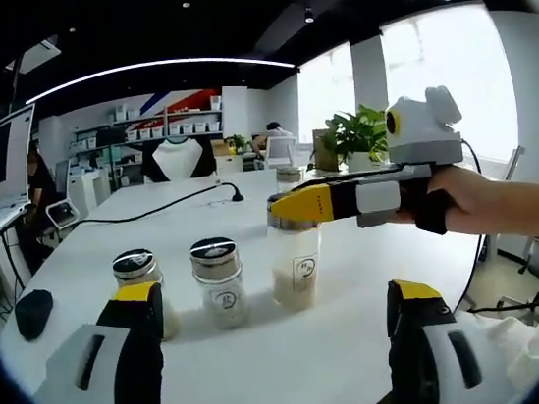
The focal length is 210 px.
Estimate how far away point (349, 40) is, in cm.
243.5
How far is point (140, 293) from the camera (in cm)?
8.0
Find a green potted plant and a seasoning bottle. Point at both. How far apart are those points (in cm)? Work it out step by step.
Green potted plant: pixel (355, 136), depth ≈ 89.5 cm
Seasoning bottle: pixel (293, 239), depth ≈ 18.0 cm
Gap in the image plane ≈ 47.3 cm
Depth gap = 89.5 - 18.0 = 71.5 cm
Distance = √(gap in the image plane² + depth gap²) = √(47.3² + 71.5²) = 85.7 cm
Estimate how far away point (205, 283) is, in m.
0.158
